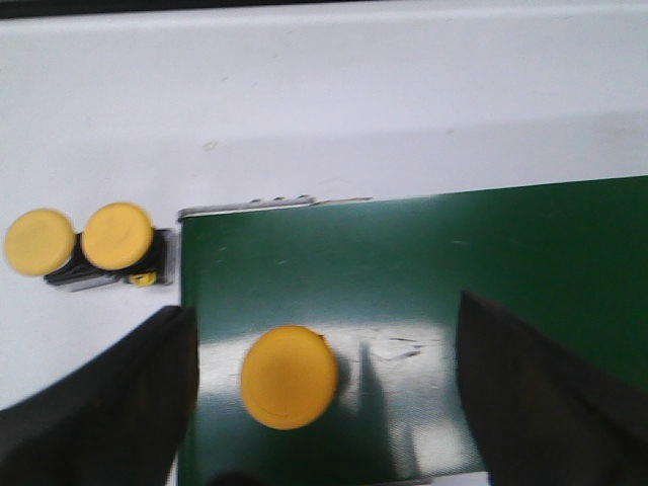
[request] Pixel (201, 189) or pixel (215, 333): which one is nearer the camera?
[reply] Depth-wise, of pixel (201, 189) and pixel (215, 333), the nearer is pixel (215, 333).
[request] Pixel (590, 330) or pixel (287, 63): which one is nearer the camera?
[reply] Depth-wise, of pixel (590, 330) and pixel (287, 63), the nearer is pixel (590, 330).
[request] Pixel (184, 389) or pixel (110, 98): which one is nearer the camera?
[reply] Depth-wise, of pixel (184, 389) and pixel (110, 98), the nearer is pixel (184, 389).
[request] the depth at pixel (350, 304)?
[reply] Measured from the camera, pixel (350, 304) is 27.0 cm away.
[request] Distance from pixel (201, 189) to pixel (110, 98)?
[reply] Between pixel (110, 98) and pixel (201, 189), the distance is 10.3 cm.
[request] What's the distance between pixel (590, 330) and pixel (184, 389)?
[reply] The direct distance between pixel (590, 330) and pixel (184, 389) works out to 23.7 cm.
